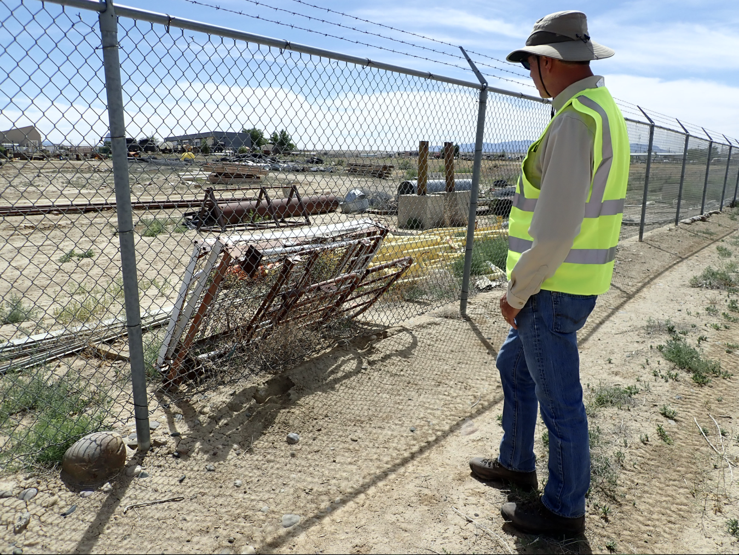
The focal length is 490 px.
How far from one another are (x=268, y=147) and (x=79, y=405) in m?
2.33

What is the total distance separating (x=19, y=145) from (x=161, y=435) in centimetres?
186

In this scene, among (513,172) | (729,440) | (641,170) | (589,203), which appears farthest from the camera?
(641,170)

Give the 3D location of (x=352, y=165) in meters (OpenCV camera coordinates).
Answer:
(-0.17, -1.11, 4.91)

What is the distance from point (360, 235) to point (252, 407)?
1.70 m

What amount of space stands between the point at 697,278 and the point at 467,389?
5.53 m

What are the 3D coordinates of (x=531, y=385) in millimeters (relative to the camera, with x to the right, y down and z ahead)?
(841, 562, 2561)

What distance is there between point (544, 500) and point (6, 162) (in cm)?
334

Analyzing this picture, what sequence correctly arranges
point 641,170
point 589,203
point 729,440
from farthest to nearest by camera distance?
1. point 641,170
2. point 729,440
3. point 589,203

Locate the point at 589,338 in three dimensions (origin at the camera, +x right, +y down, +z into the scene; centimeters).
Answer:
(230, 64, 517)

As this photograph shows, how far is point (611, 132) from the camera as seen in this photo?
1.99m

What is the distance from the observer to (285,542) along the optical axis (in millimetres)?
2367

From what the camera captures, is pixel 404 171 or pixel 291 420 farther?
pixel 404 171

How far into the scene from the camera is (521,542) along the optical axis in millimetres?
2344

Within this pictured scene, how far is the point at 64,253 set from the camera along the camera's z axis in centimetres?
920

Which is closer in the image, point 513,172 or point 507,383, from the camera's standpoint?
point 507,383

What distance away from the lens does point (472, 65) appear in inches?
194

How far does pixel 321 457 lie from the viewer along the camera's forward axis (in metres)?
3.07

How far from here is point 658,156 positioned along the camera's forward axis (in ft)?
35.5

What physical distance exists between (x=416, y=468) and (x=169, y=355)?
197 centimetres

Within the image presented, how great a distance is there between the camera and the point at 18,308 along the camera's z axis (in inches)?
197

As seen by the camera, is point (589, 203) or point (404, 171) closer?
point (589, 203)

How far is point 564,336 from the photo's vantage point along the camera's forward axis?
84.4 inches
